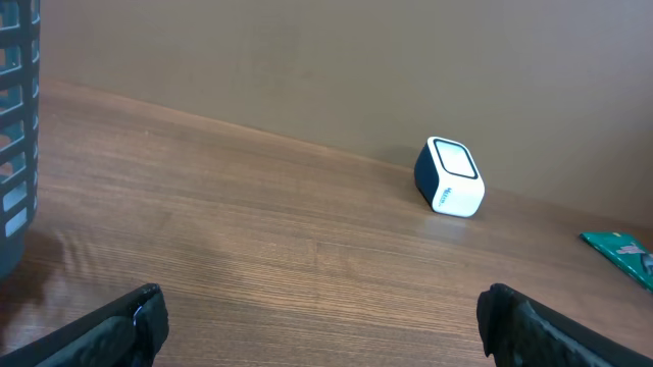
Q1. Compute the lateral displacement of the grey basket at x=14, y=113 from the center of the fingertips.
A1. 18.3 cm left.

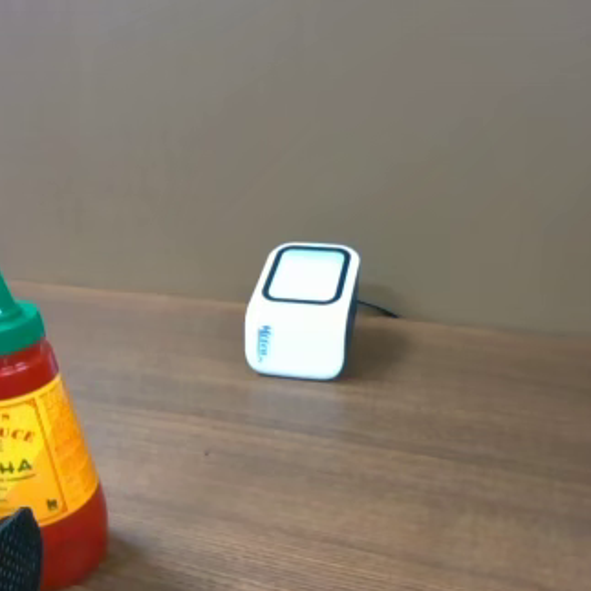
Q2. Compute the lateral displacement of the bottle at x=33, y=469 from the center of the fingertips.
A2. 14.2 cm left.

